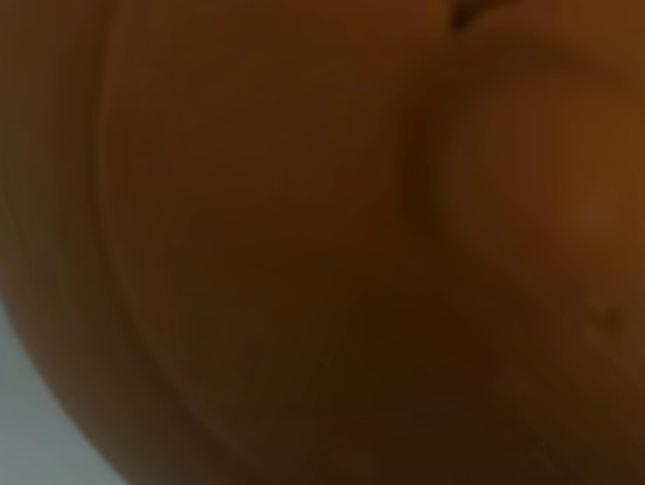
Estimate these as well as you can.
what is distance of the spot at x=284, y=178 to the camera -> As far as I can tell, the spot at x=284, y=178 is 9.3 centimeters from the camera.
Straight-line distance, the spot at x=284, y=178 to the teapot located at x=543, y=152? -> From the spot at x=284, y=178 to the teapot located at x=543, y=152 it is 1.6 centimeters.
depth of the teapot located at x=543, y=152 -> The teapot located at x=543, y=152 lies at roughly 8.9 centimeters from the camera.
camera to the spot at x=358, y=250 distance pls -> Looking through the camera, the spot at x=358, y=250 is about 9.3 centimeters away.
